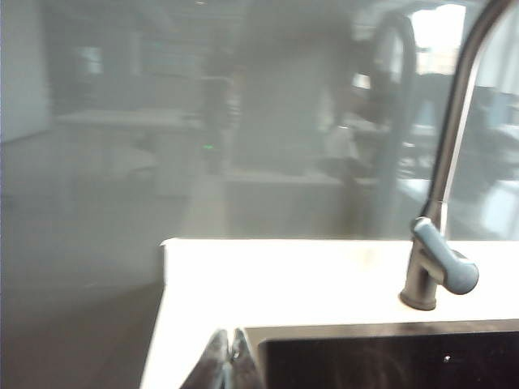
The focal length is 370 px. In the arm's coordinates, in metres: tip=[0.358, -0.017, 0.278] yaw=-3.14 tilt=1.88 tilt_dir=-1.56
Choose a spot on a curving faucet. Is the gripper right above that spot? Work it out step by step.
Curving faucet: at (435, 263)
Going straight down, the gripper lands: below the picture
Offset right in the picture ≈ 0.200 m
Offset up in the picture ≈ 0.309 m
Picture right, in the arm's axes = (cos(yaw), sin(yaw)) = (cos(-3.14), sin(-3.14)) = (-1.000, -0.002)
Picture up, in the arm's axes = (-sin(yaw), cos(yaw)) = (0.002, -1.000)
Move = offset right × picture right + offset up × picture up = 0.200 × (-1.000, -0.002) + 0.309 × (0.002, -1.000) = (-0.199, -0.309) m
Target = tip + move = (0.358, -0.017) + (-0.199, -0.309) = (0.159, -0.326) m
Distance to move = √((-0.199)² + (-0.309)²) = 0.368 m
Lined up (within 0.02 m)? 0.368 ≥ 0.02, so no
